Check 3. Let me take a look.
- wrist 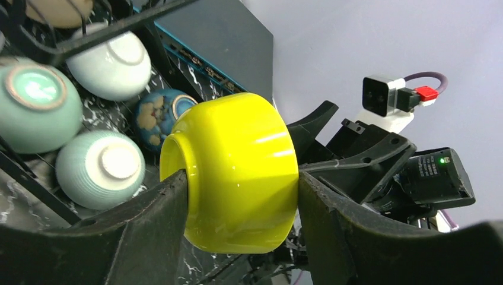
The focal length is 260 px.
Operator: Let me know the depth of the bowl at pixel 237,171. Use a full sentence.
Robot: Looking through the camera, the bowl at pixel 237,171 is about 0.129 meters away.
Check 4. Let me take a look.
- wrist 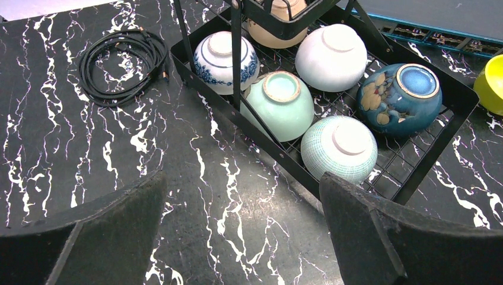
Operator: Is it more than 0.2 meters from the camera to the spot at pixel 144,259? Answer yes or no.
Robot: No
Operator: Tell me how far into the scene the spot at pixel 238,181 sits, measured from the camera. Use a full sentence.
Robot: The spot at pixel 238,181 lies at roughly 0.399 meters from the camera.
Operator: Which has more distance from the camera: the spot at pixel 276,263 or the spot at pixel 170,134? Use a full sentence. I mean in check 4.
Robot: Between the spot at pixel 170,134 and the spot at pixel 276,263, the one lying at greater depth is the spot at pixel 170,134.
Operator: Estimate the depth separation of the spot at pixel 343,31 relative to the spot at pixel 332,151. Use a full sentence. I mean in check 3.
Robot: The difference in camera distance, the spot at pixel 343,31 minus the spot at pixel 332,151, is 0.399 meters.
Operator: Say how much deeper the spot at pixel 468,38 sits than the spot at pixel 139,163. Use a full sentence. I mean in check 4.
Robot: The depth of the spot at pixel 468,38 exceeds that of the spot at pixel 139,163 by 0.063 meters.
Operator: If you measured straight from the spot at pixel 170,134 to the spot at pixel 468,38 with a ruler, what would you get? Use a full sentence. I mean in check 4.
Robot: distance from the spot at pixel 170,134 to the spot at pixel 468,38 is roughly 0.572 meters
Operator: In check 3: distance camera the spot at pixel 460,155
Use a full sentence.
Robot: The distance from the camera to the spot at pixel 460,155 is 0.608 meters.
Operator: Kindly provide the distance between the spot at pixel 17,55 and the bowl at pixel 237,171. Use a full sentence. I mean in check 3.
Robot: Going straight from the spot at pixel 17,55 to the bowl at pixel 237,171 covers 0.390 meters.
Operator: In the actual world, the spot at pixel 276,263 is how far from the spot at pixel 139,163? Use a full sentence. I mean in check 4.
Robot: The spot at pixel 276,263 and the spot at pixel 139,163 sit about 0.257 meters from each other.
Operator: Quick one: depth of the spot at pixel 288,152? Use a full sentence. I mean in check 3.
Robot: The range from the camera to the spot at pixel 288,152 is 0.139 meters.
